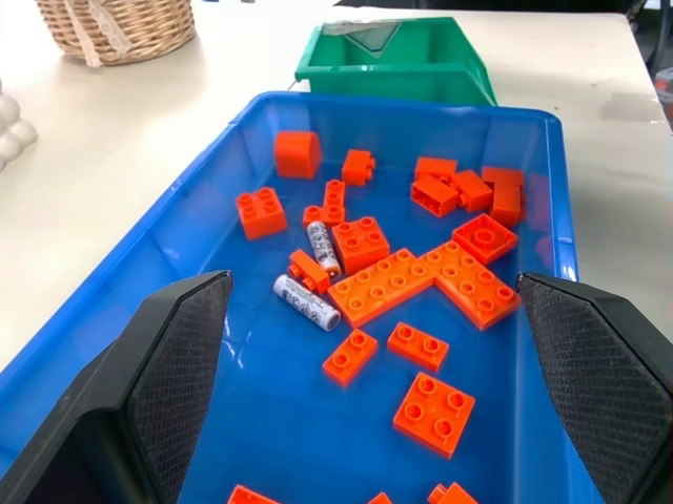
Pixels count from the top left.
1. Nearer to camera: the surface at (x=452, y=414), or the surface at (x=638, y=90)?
The surface at (x=452, y=414)
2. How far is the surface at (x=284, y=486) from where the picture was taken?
0.184 m
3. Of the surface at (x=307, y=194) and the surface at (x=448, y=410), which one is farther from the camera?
The surface at (x=307, y=194)
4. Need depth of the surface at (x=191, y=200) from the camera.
0.259 m
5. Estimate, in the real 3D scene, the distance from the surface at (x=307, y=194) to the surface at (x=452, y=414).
0.195 m
